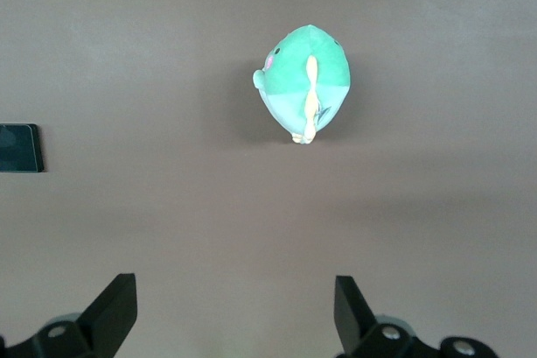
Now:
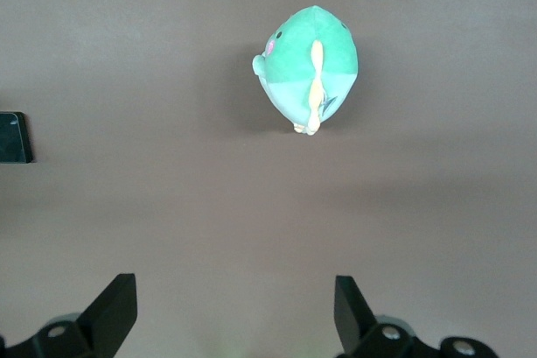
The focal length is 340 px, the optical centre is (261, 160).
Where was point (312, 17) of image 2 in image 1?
[307, 34]
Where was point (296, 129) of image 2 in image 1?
[295, 140]
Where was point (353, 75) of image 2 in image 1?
[346, 87]
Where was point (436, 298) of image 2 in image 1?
[433, 305]
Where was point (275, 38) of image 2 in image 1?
[274, 53]
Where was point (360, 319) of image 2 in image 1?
on the gripper
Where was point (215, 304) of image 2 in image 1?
[217, 311]
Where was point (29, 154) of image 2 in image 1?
[40, 164]
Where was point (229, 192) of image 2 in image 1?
[231, 200]
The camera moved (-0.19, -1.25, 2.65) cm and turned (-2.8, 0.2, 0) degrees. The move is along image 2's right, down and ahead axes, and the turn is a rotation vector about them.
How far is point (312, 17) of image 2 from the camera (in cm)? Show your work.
Match in image 1: (307, 34)
Lens distortion: small
Corrected for the turn = (307, 34) rotated by (2.8, -0.2, 0) degrees = (307, 15)
Shift in x = 307 - 312 = -5 px, too small to triangulate
Estimated depth ≈ 34.7 cm
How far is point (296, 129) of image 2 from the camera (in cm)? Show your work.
Match in image 1: (295, 140)
Lens distortion: small
Corrected for the turn = (295, 140) rotated by (2.8, -0.2, 0) degrees = (294, 123)
Shift in y = 123 - 129 = -6 px, too small to triangulate
Estimated depth ≈ 51.0 cm
